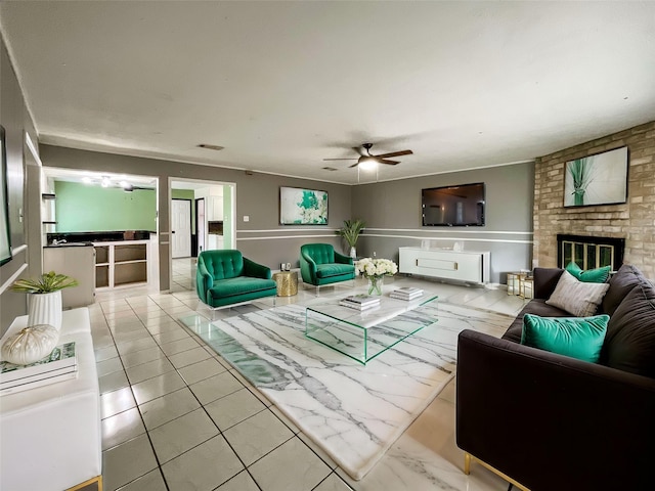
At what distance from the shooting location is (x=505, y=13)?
1575mm

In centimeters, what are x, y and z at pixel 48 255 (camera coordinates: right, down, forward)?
(-403, 14, 423)

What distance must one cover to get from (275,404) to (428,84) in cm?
268

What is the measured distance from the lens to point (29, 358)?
52.3 inches

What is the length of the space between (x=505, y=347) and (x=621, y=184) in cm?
368

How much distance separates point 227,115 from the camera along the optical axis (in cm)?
301

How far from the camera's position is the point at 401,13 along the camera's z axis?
1571 millimetres

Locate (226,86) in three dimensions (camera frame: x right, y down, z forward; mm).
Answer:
(-828, -1306, 2400)

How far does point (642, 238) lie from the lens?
3.28 m

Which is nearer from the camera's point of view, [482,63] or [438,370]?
[482,63]

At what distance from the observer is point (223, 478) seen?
4.69 feet

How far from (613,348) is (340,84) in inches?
93.2

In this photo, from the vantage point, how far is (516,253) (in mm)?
5332

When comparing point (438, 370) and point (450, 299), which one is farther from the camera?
point (450, 299)

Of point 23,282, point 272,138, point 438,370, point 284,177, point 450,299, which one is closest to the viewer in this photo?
point 23,282

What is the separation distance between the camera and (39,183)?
136 inches

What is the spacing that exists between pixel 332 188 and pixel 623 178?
536 cm

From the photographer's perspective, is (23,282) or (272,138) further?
(272,138)

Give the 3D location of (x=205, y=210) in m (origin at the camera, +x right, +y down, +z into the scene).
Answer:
(-3.70, -1.07, 8.84)

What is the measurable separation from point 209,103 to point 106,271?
167 inches

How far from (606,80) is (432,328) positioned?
270cm

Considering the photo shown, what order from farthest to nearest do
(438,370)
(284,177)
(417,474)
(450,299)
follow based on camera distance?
1. (284,177)
2. (450,299)
3. (438,370)
4. (417,474)

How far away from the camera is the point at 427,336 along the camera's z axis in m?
3.19
